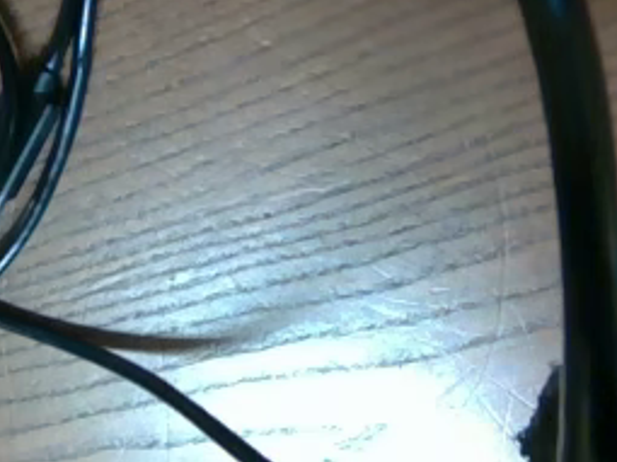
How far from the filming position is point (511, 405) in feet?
0.685

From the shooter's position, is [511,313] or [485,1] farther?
[511,313]

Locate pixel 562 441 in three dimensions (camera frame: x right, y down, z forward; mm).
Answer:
(28, 24, 99)

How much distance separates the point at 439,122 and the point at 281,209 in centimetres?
4.0

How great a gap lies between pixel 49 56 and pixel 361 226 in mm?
84

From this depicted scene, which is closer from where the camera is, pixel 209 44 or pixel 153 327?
pixel 209 44

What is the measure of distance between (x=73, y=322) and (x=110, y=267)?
1.9 cm

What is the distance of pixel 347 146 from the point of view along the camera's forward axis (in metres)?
0.188

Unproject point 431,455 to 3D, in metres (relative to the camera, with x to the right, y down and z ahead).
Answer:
(0.029, 0.056, 0.213)

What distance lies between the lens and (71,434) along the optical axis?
0.691 ft

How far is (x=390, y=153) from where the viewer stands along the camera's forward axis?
189mm

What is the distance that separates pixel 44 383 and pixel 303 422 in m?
0.069

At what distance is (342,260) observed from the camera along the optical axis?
196 millimetres

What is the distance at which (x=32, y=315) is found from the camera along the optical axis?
19.9 cm

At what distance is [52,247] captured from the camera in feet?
0.636

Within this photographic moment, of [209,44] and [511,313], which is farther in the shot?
[511,313]

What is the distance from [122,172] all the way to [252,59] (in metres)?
0.042

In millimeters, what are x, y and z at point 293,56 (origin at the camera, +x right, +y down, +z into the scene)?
(-4, -40, 181)

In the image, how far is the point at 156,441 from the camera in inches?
8.32

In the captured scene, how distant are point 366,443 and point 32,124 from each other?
0.116m

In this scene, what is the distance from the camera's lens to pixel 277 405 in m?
0.208
